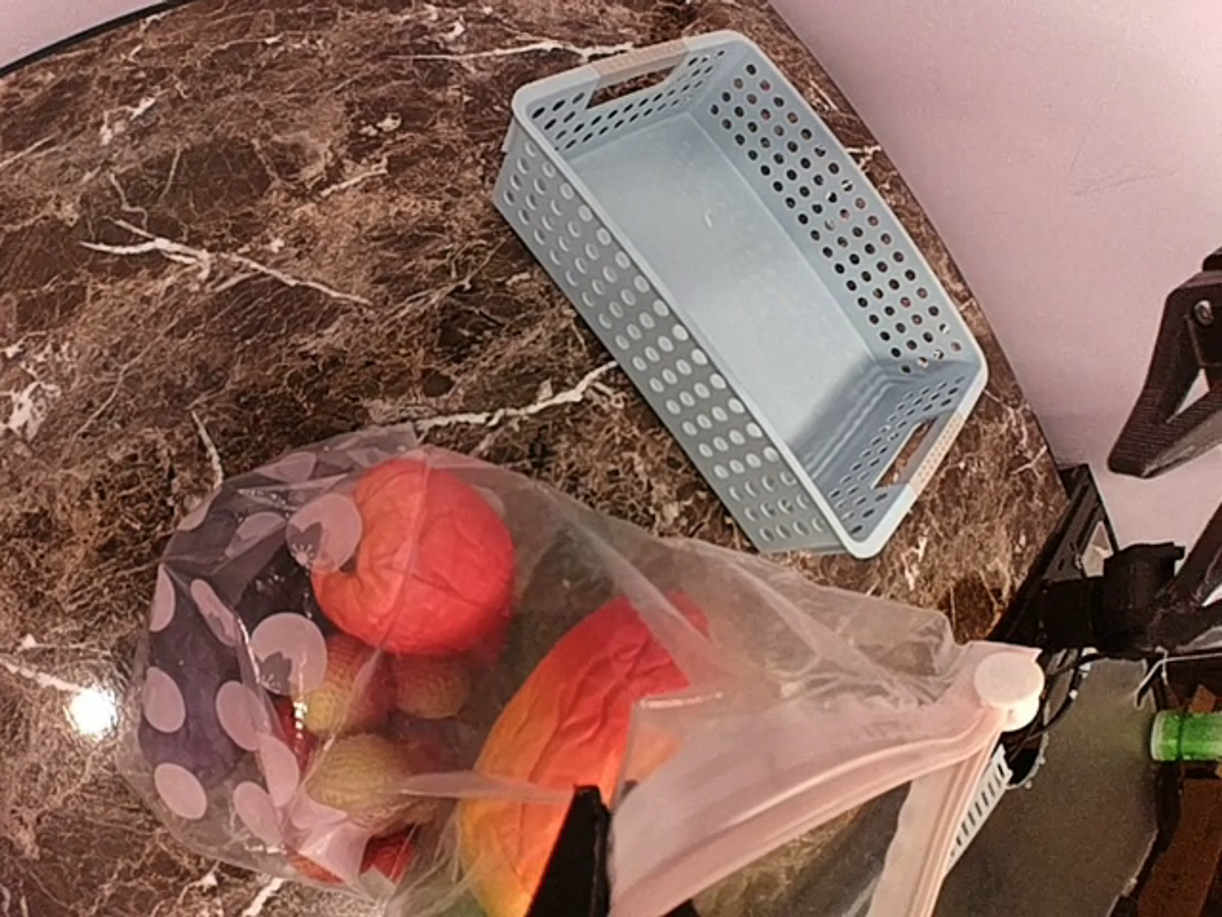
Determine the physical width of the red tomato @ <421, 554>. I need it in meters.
0.053 meters.
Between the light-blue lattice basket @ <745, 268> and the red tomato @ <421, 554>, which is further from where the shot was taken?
The light-blue lattice basket.
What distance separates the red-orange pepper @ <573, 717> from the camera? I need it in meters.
0.162 meters.
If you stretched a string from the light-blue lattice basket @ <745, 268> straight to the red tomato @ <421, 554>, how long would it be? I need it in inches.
12.8 inches.
